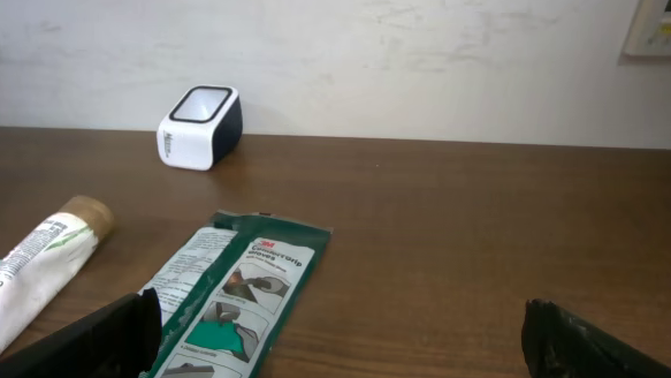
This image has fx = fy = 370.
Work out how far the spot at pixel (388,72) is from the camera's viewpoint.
57.2 centimetres
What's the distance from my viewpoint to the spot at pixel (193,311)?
29.1 centimetres
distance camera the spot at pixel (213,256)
34.9 centimetres
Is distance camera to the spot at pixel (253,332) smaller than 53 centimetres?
Yes
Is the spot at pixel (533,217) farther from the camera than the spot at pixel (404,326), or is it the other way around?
The spot at pixel (533,217)
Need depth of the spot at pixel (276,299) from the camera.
31.1 centimetres
